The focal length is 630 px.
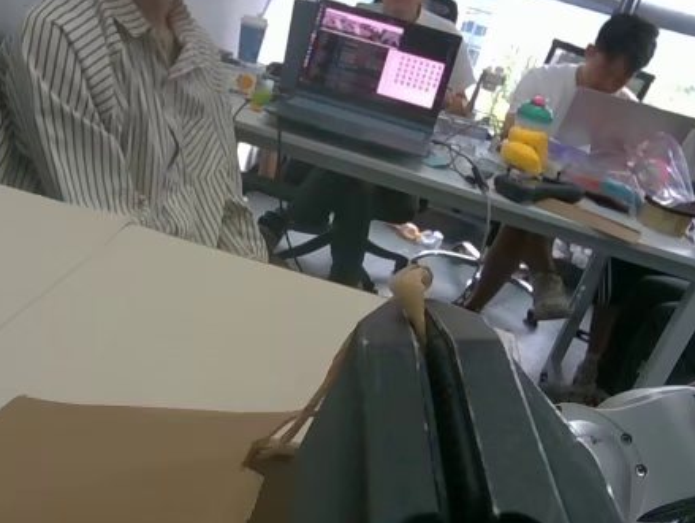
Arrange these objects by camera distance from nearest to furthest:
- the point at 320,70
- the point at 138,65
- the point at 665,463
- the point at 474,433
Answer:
the point at 474,433, the point at 665,463, the point at 138,65, the point at 320,70

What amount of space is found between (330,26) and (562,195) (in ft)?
1.756

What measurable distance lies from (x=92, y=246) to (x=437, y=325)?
58.5cm

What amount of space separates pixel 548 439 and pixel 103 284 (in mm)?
537

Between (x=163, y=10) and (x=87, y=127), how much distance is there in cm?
21.4

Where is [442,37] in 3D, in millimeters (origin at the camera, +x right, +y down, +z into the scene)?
(177, -418, 1170)

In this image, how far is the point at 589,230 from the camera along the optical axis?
1066 millimetres

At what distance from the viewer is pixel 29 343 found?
45.2 cm

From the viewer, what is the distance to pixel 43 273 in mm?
543

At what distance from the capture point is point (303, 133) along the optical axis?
111.0 centimetres

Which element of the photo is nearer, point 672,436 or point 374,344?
point 374,344

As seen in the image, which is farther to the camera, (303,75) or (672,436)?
(303,75)

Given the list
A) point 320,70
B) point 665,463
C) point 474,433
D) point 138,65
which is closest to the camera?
point 474,433

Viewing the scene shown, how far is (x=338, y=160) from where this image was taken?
1.075 metres

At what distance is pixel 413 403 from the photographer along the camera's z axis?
6.7cm

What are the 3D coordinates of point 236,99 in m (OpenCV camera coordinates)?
(-0.206, -0.301, 1.163)

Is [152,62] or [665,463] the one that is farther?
[152,62]

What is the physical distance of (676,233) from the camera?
1.145 meters

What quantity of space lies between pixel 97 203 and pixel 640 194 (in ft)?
3.245

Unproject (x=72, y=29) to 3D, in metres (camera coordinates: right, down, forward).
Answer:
(-0.358, -0.302, 0.810)

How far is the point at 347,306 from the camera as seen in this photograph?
63.2cm

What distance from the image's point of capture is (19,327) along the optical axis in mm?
467

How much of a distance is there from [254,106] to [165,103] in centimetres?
25.8
